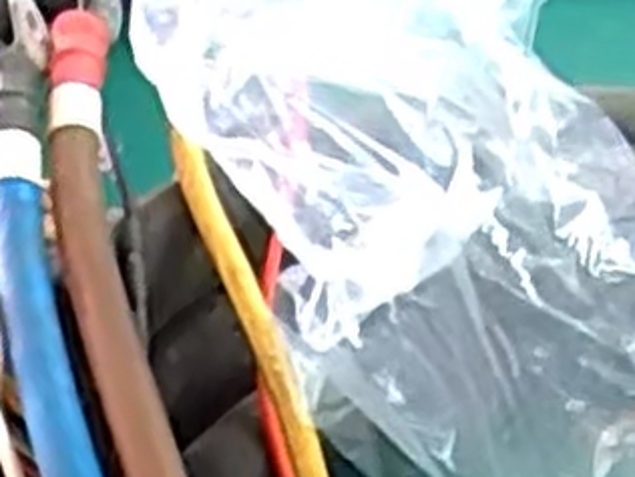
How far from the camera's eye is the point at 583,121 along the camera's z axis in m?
0.451

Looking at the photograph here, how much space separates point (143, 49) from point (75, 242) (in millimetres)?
72

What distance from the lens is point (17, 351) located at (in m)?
0.424

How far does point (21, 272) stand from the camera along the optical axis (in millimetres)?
442

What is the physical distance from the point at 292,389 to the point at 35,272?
8.8 centimetres

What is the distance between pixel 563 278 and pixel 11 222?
0.179 meters

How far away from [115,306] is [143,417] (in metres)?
0.037

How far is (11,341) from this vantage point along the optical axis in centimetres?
42.8

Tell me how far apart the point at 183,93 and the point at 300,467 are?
126mm

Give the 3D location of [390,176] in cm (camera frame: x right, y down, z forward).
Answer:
(2.1, -1.8, 40.4)

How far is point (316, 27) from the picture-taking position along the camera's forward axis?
0.532 meters

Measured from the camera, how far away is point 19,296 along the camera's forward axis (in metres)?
0.437

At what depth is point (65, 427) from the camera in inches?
16.30

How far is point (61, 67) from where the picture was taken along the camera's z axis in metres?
0.518

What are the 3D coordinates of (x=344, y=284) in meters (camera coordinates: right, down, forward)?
(0.008, 0.013, 0.381)

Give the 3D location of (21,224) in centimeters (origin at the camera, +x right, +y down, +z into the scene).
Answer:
(-9.2, -0.4, 45.7)

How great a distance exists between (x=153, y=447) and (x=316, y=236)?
0.261 feet

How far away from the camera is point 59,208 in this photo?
1.526ft
